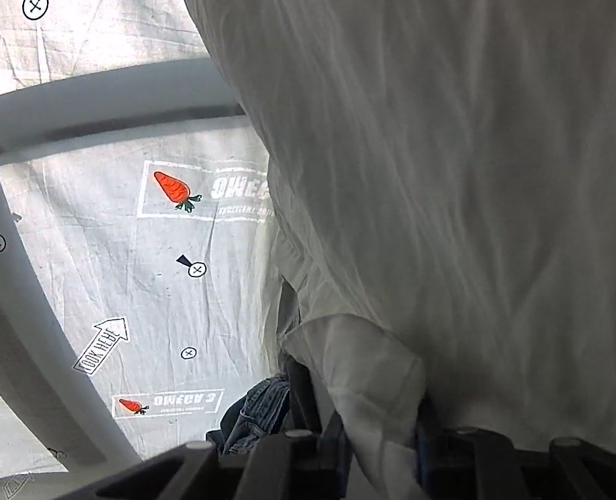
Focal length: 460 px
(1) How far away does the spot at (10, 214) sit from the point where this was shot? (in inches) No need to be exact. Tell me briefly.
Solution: Close to 18in.
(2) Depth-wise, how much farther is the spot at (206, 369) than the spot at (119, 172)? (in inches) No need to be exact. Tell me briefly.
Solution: 12in behind.
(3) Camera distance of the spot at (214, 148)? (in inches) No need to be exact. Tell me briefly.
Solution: About 20in from the camera.
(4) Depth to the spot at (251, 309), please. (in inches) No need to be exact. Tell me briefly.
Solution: About 28in from the camera.
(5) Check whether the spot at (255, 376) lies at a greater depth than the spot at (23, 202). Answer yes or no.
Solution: Yes
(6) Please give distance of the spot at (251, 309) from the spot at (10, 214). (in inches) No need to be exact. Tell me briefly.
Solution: Around 16in, point to point.
